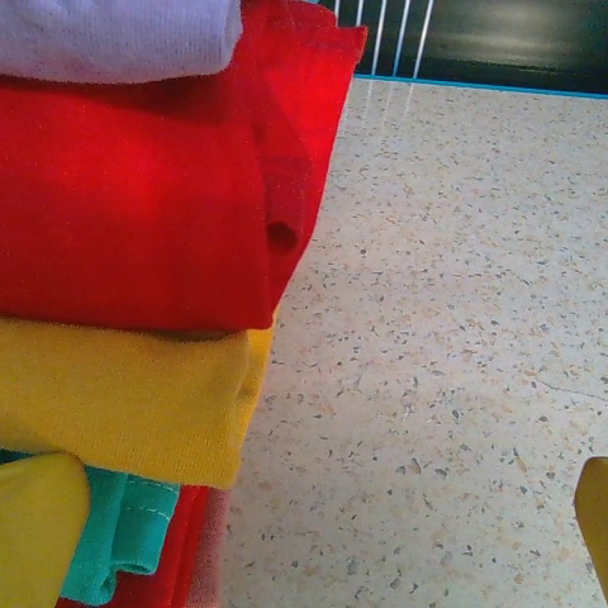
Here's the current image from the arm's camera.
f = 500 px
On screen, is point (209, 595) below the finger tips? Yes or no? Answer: yes
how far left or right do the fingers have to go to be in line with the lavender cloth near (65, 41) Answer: 44 mm to the left
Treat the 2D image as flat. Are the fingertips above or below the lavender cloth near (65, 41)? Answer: below
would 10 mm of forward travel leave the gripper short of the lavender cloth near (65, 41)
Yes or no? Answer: yes
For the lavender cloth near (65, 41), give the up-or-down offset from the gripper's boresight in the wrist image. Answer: 75 mm up
